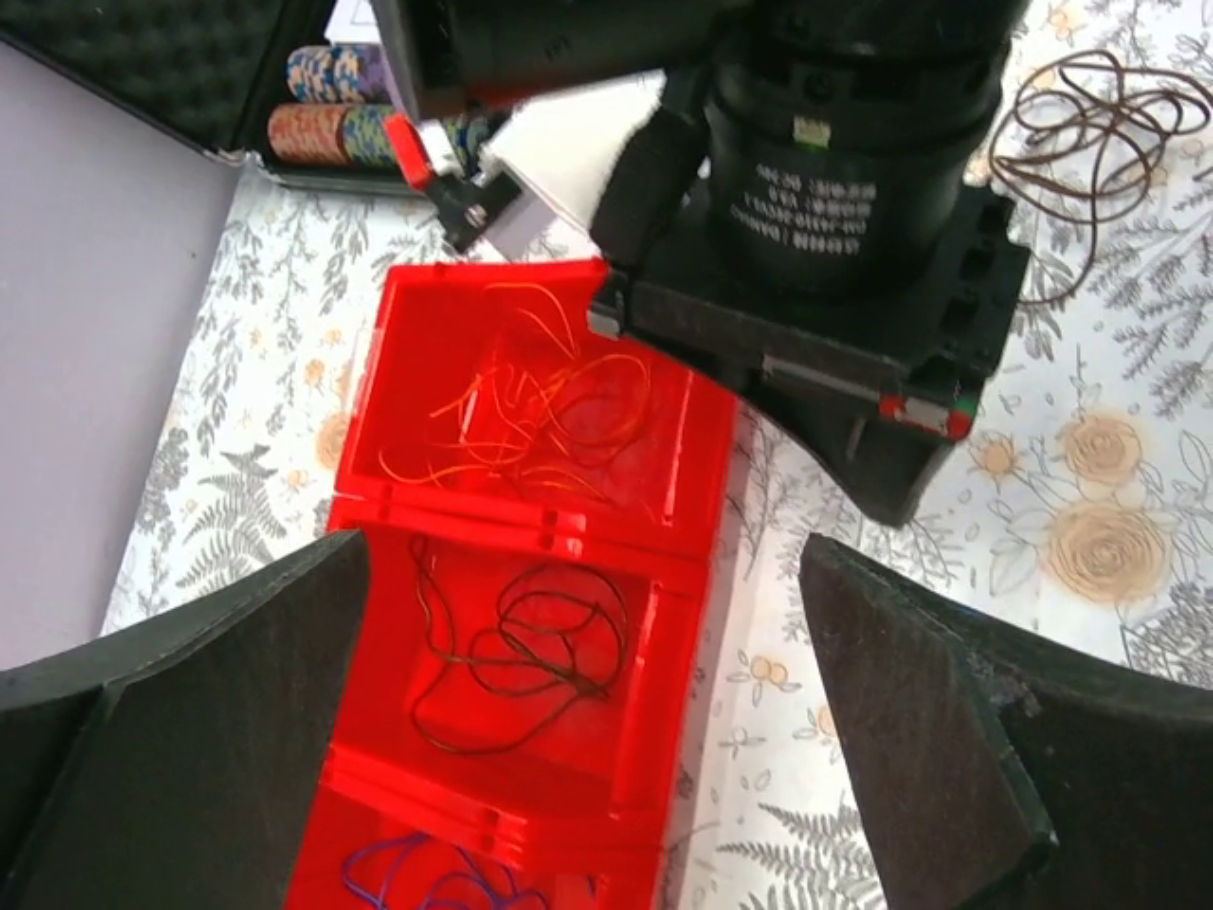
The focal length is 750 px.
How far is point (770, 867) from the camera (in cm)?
31.8
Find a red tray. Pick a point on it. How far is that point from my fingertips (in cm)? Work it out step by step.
Where the fingertips would meet: pixel (584, 552), depth ≈ 14.9 cm
Red tray: pixel (489, 374), depth ≈ 43.1 cm
Ahead = object depth − fingertip depth = 43.1 − 14.9 = 28.2 cm
Right of the fingertips ≈ -5.7 cm
Down from the fingertips ≈ -6.9 cm
Total distance = √(ahead² + right² + down²) = √(28.2² + (-5.7)² + (-6.9)²) = 29.6 cm
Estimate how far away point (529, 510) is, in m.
0.313
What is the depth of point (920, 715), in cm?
9.7
